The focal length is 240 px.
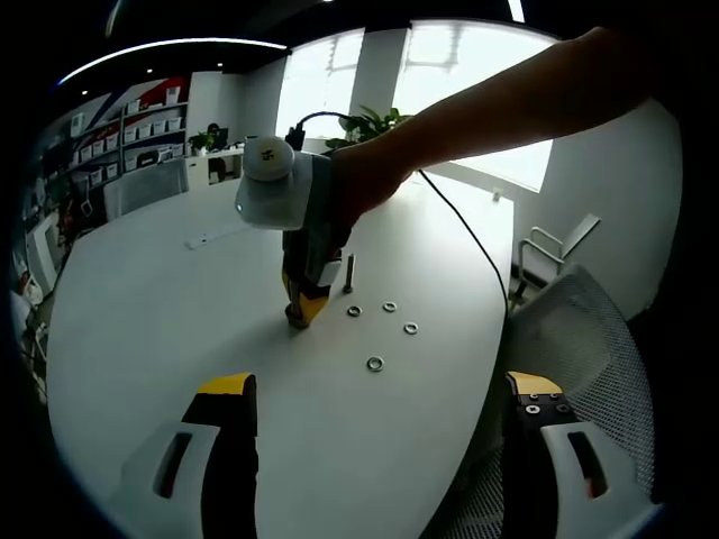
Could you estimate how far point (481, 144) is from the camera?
6.71 inches

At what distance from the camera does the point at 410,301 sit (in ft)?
1.185

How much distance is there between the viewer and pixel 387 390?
0.742 feet

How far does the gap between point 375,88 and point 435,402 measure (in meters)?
2.985

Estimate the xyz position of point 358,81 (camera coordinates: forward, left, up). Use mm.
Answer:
(2169, 175, 2340)

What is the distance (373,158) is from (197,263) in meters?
0.378

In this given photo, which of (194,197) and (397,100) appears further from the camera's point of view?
(397,100)

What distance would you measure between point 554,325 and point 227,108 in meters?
5.358

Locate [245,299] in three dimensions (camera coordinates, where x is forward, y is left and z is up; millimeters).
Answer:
(305, 184, -35)

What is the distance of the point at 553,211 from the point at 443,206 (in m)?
1.648

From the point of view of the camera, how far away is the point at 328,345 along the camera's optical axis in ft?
0.874

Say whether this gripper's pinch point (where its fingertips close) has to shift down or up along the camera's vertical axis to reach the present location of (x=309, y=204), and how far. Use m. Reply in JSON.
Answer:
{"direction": "up", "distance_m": 0.114}

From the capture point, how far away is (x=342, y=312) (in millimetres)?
318

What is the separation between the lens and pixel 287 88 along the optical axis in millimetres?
2722

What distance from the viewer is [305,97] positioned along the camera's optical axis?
2.658 metres

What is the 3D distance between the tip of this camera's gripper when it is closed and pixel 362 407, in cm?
11.5

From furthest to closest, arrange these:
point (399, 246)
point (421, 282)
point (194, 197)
point (194, 197), point (399, 246), point (421, 282)

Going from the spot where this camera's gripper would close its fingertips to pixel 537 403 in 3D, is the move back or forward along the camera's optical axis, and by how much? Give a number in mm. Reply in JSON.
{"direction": "back", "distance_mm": 47}

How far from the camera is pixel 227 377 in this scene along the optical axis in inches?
3.44

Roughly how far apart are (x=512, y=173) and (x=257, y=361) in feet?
8.055

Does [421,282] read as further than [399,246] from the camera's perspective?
No

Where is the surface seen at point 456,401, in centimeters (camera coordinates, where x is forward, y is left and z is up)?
(22.0, -9.0, -13.7)

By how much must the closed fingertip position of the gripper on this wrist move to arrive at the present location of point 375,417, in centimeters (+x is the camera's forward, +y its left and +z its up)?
(8.2, 0.1, -7.7)

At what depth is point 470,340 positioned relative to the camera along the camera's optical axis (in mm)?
303

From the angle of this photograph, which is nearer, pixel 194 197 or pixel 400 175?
pixel 400 175

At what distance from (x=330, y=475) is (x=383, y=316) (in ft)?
0.714

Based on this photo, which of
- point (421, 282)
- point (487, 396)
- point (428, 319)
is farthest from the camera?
point (421, 282)
